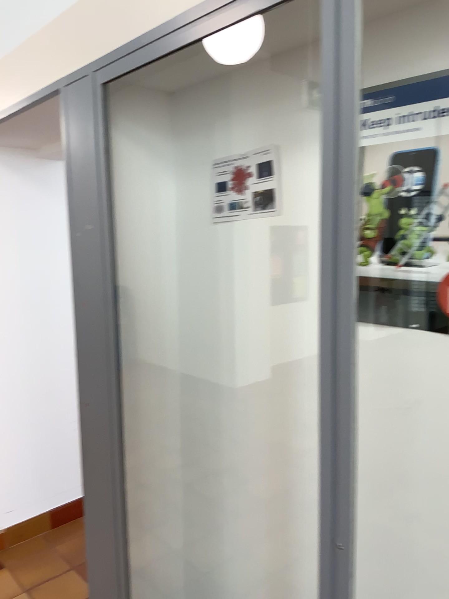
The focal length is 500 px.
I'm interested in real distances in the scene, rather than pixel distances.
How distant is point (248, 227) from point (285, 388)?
1.75ft

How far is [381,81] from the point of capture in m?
1.24

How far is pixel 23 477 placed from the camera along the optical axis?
9.07 feet

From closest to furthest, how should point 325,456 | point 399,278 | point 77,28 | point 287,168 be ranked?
point 325,456 < point 399,278 < point 287,168 < point 77,28

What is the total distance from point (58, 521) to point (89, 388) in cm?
165

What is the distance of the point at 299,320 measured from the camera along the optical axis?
4.92 feet

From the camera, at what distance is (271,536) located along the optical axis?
5.50 feet

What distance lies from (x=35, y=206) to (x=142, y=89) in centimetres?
127

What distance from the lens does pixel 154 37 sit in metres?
1.27

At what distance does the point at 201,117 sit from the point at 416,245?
911 mm

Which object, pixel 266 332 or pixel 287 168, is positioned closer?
pixel 287 168

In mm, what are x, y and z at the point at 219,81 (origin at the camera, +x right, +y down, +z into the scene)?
(-12, -700, 1652)

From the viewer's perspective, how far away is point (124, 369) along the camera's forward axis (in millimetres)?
1745

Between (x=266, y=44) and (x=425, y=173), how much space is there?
23.5 inches

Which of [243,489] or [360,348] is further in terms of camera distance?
[243,489]

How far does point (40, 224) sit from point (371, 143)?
6.60ft

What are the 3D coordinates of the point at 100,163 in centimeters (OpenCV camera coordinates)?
(-38, -40, 155)

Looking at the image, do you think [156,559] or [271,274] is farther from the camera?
[156,559]

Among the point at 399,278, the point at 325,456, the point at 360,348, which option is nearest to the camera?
the point at 325,456

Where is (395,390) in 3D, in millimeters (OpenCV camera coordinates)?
(443, 252, 1283)

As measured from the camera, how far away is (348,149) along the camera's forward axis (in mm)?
882

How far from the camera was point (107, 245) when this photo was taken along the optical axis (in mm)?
1599

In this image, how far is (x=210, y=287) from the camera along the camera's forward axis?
1.80 metres
